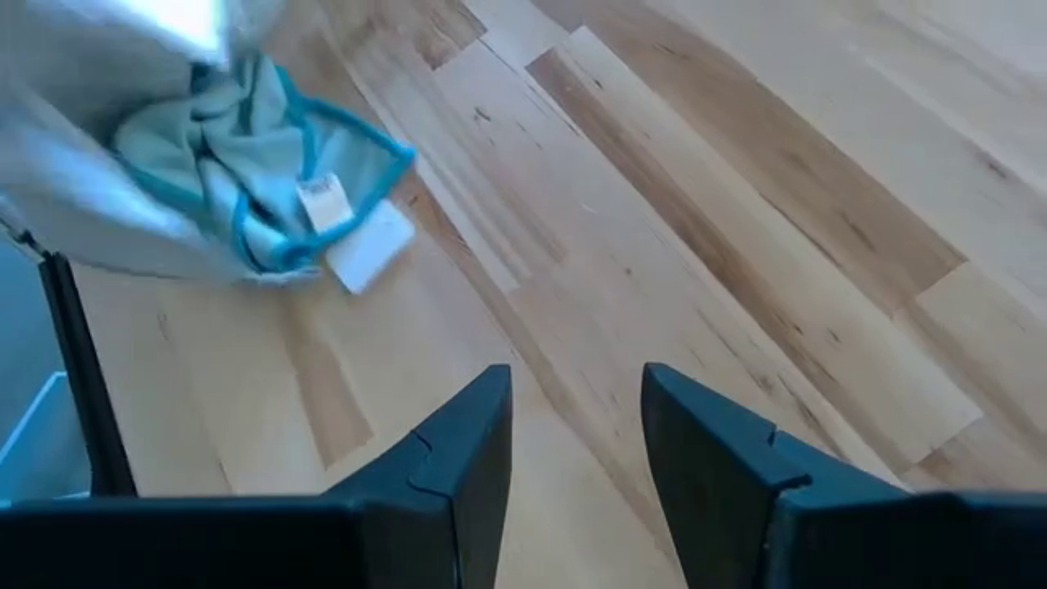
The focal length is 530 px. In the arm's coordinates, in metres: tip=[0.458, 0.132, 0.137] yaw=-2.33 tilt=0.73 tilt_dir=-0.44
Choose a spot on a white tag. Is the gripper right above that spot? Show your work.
White tag: at (321, 195)
Spot straight below the gripper: (644, 434)
Offset right in the picture ≈ -0.175 m
Offset up in the picture ≈ 0.138 m
Picture right, in the arm's axes = (cos(yaw), sin(yaw)) = (cos(-2.33), sin(-2.33)) = (-0.688, -0.725)
Picture up, in the arm's axes = (-sin(yaw), cos(yaw)) = (0.725, -0.688)
Move = offset right × picture right + offset up × picture up = -0.175 × (-0.688, -0.725) + 0.138 × (0.725, -0.688) = (0.220, 0.032) m
Target = tip + move = (0.458, 0.132) + (0.220, 0.032) = (0.678, 0.164) m
Length of the move = √(0.220² + 0.032²) = 0.222 m
Lined up (within 0.02 m)? 0.222 ≥ 0.02, so no
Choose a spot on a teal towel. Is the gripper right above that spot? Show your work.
Teal towel: at (220, 149)
Spot straight below the gripper: (644, 434)
Offset right in the picture ≈ -0.224 m
Offset up in the picture ≈ 0.159 m
Picture right, in the arm's axes = (cos(yaw), sin(yaw)) = (cos(-2.33), sin(-2.33)) = (-0.688, -0.725)
Picture up, in the arm's axes = (-sin(yaw), cos(yaw)) = (0.725, -0.688)
Move = offset right × picture right + offset up × picture up = -0.224 × (-0.688, -0.725) + 0.159 × (0.725, -0.688) = (0.269, 0.053) m
Target = tip + move = (0.458, 0.132) + (0.269, 0.053) = (0.727, 0.185) m
Length of the move = √(0.269² + 0.053²) = 0.274 m
Lined up (within 0.02 m)? 0.274 ≥ 0.02, so no
